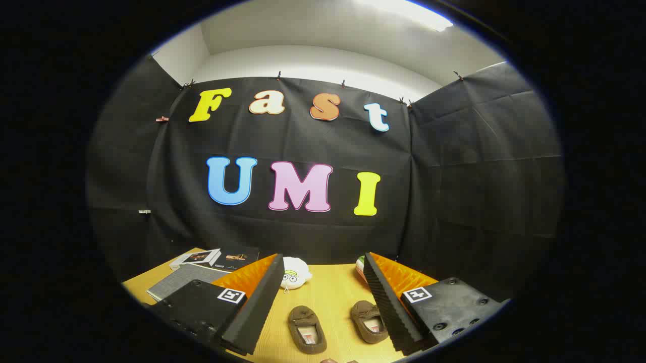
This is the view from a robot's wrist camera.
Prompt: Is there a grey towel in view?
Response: No

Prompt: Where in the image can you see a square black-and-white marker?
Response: x=231, y=295

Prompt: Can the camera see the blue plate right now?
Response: No

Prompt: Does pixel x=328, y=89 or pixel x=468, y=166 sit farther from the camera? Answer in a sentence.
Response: Pixel x=328, y=89 is the more distant one.

